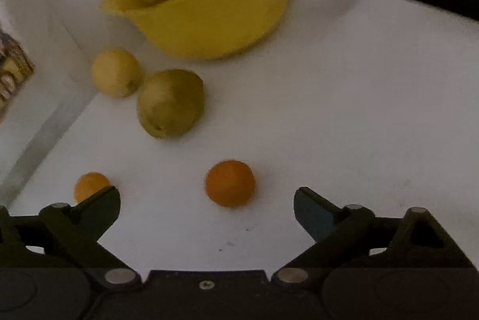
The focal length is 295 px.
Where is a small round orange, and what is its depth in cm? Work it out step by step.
Location: (230, 183)
Endpoints: (206, 192), (254, 176)
Apparent span = √((254 − 206)² + (192 − 176)²) = 51 px
Actual span ≈ 3.5 cm
Distance from the camera = focal length × actual span ÷ apparent span = 295 × 3.5 ÷ 51 = 20.2 cm
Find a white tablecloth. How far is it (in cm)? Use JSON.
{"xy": [361, 105], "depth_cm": 21.2}
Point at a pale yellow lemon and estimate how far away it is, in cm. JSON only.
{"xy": [116, 72], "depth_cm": 30.3}
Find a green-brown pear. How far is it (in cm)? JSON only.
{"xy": [170, 103], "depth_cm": 23.2}
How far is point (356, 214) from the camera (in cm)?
8.2
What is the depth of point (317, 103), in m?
0.229
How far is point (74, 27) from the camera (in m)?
0.308
